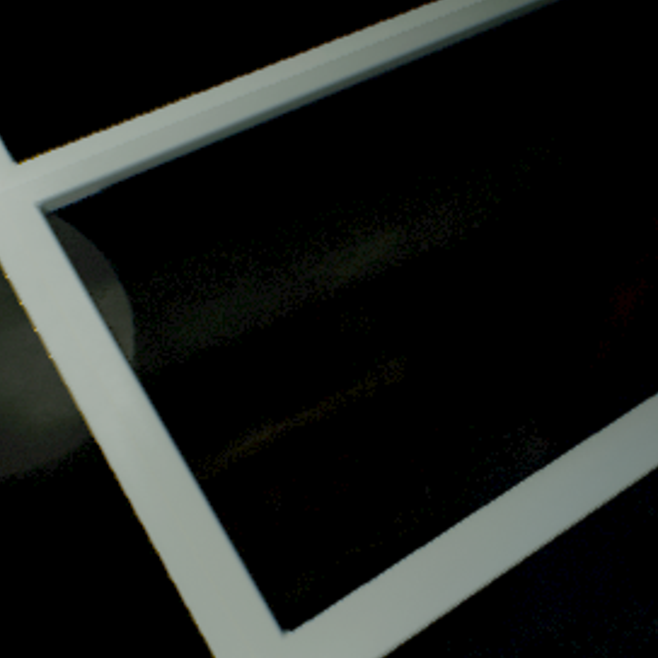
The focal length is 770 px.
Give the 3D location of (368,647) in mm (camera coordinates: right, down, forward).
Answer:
(46, 345, 820)

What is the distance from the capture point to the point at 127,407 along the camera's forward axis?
950mm

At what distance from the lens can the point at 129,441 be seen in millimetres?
932

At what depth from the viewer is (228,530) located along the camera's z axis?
0.91m

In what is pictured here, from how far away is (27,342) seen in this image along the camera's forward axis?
1021 mm

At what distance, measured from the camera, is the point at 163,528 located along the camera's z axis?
2.91 feet

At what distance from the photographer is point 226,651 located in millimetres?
827

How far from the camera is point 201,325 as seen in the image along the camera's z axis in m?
1.02

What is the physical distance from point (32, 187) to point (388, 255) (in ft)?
1.49

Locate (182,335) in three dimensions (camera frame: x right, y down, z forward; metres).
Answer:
(-0.17, 0.01, 1.02)

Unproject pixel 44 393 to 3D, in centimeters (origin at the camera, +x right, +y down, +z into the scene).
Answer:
(-32, 8, 99)

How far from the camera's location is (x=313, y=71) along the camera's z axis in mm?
1159

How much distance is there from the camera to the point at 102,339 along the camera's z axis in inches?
38.9
